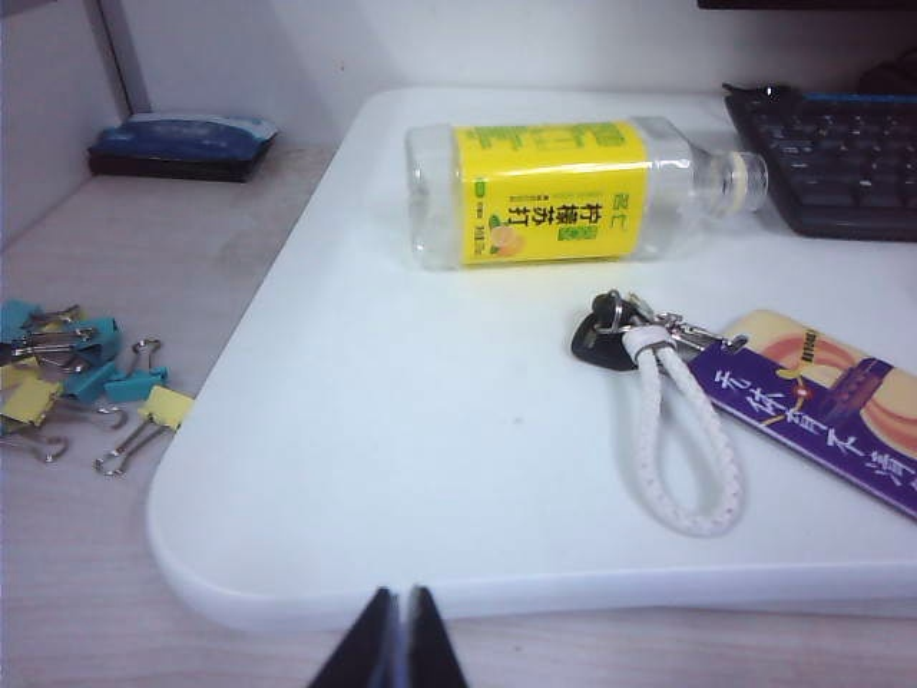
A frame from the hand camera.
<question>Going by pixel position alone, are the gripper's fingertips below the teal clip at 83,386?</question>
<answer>yes</answer>
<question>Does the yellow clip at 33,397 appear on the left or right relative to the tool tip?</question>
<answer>left</answer>
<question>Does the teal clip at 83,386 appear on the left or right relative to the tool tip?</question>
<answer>left</answer>
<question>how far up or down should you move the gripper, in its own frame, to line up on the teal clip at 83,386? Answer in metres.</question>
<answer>0.090 down</answer>
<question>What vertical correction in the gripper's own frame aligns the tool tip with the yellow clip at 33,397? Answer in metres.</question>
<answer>0.092 down</answer>
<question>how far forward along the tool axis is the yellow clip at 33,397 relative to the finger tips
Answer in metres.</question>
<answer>0.192</answer>
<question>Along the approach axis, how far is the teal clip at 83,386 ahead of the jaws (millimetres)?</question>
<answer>200</answer>
